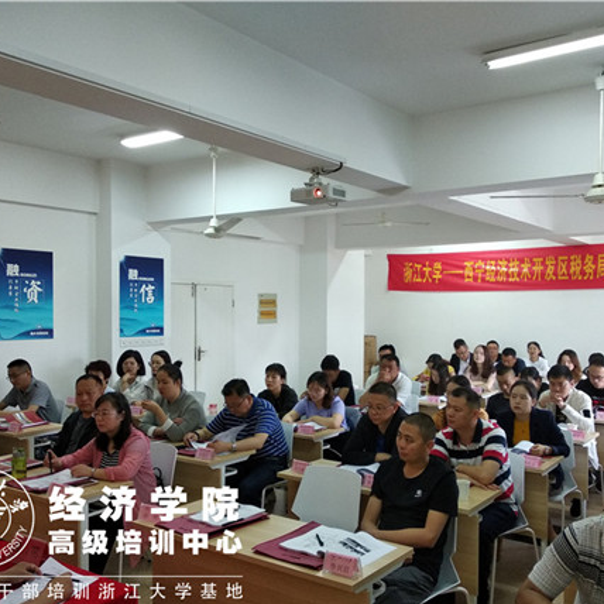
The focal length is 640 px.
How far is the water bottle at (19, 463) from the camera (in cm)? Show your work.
Edges: (18, 447), (18, 479)
Actual span ≈ 18.3 cm
Span in pixels = 479 − 447 = 32 px
Depth = focal length × actual span ÷ span in pixels = 640 × 18.3 ÷ 32 = 366.0 cm
